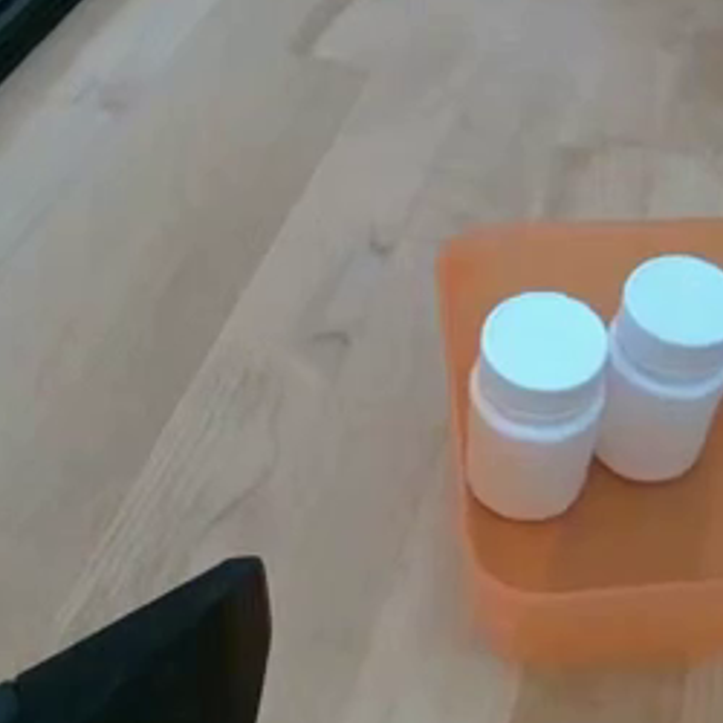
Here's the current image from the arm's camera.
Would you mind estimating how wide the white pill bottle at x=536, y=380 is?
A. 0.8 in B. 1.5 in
B
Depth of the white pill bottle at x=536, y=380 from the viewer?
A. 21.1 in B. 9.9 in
B
